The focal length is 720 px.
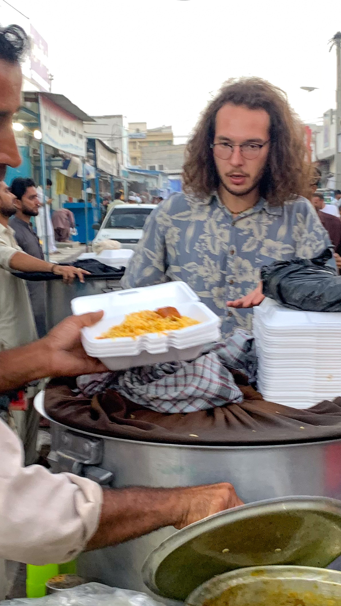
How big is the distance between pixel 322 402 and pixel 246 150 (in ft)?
3.82

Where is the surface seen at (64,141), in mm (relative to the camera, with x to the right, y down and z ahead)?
(-2730, -4140, 18726)

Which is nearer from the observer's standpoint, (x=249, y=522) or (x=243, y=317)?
(x=249, y=522)

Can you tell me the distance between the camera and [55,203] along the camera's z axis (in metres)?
28.3

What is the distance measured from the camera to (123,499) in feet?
4.43

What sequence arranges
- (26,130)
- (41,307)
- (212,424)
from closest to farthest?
(212,424) → (41,307) → (26,130)

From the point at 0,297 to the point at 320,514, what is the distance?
4.49 m

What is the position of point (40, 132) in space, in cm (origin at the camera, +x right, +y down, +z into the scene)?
(-236, -308, 1322)

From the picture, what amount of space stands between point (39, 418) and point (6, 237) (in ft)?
4.87

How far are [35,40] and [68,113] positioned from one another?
2.16m

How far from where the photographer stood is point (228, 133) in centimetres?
262

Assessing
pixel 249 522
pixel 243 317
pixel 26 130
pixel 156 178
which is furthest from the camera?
pixel 156 178

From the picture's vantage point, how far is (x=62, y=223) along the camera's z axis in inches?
829

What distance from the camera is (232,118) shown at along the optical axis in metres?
2.64

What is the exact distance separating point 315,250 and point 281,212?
0.63 ft

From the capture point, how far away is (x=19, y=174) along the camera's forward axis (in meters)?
21.7

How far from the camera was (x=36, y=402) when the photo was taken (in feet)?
6.86

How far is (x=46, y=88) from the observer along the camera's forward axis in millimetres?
22672

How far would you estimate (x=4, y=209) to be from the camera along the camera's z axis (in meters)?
5.74

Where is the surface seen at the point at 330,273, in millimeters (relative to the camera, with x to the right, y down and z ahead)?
(441, -81, 1996)

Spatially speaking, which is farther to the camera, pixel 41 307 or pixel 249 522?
pixel 41 307

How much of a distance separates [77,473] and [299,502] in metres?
0.58

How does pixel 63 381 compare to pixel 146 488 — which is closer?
pixel 146 488
